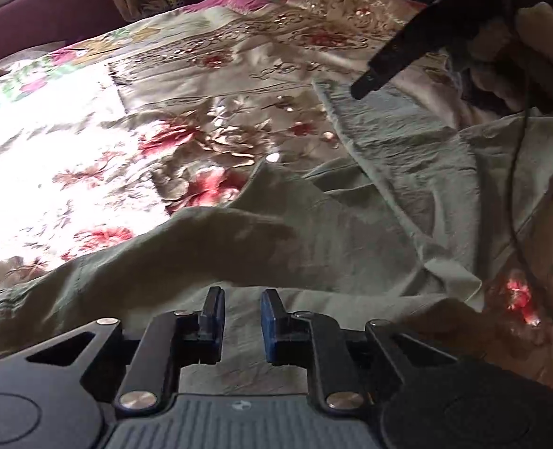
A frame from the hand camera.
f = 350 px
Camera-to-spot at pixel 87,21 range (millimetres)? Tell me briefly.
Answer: Roughly 1600 mm.
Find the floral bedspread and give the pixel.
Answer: 59,169
